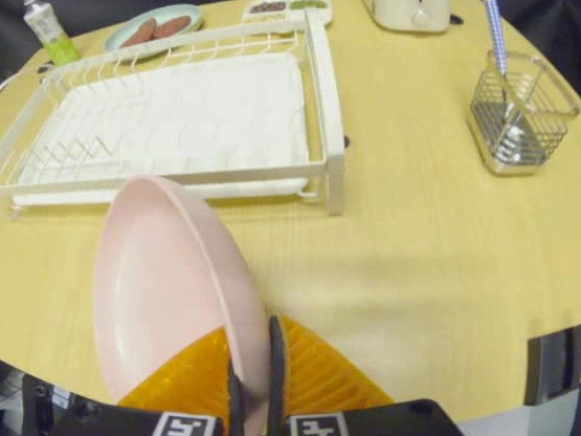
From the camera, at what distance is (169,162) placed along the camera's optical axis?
33.0 centimetres

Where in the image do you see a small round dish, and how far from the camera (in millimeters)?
(154,26), 523 millimeters

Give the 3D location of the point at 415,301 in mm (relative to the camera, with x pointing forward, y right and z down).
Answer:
(248, 99, 77)

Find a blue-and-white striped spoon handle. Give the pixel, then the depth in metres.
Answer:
(495, 34), 0.237 metres

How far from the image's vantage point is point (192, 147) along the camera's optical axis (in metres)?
0.339

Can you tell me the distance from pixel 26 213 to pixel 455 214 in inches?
18.98

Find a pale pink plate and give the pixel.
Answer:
(161,282)

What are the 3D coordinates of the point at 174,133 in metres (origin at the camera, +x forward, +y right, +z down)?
(0.354, -0.130, -0.108)

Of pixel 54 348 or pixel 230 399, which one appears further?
pixel 54 348

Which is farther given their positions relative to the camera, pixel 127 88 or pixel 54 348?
pixel 127 88

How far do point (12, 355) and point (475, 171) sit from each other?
0.538m

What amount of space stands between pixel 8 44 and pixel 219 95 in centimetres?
92.7

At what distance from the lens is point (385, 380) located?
8.30 inches

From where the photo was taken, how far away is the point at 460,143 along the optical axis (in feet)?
1.078

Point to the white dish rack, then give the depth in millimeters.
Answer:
(166, 120), 368 millimeters

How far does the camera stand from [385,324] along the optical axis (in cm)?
23.8

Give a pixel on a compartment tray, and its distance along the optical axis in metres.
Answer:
[288, 6], 0.500 metres

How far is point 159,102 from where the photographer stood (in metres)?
0.389

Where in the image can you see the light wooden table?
(439, 266)

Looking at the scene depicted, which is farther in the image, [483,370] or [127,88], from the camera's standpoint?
[127,88]

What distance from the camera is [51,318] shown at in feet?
0.844

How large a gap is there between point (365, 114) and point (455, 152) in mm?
113

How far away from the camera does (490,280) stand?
25.1 cm
